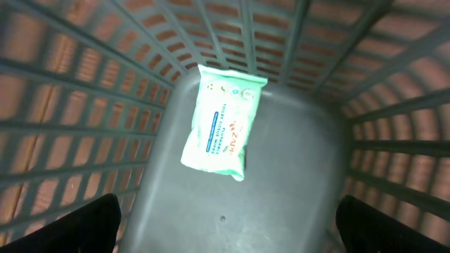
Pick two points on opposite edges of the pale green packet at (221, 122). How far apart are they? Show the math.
True size: about 7.0 cm
Edge pixels: (193, 115), (250, 129)
Apparent size = sqrt((250 - 193)^2 + (129 - 115)^2) = 59 px
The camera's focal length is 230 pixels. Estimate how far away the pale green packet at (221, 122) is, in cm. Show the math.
Distance = focal length * true size / apparent size = 230 * 7.0 / 59 = 27.3 cm
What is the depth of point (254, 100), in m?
0.268
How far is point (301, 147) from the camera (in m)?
0.267
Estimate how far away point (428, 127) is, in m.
0.147
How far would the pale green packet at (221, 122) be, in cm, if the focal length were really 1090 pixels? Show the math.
Distance = focal length * true size / apparent size = 1090 * 7.0 / 59 = 129.3 cm
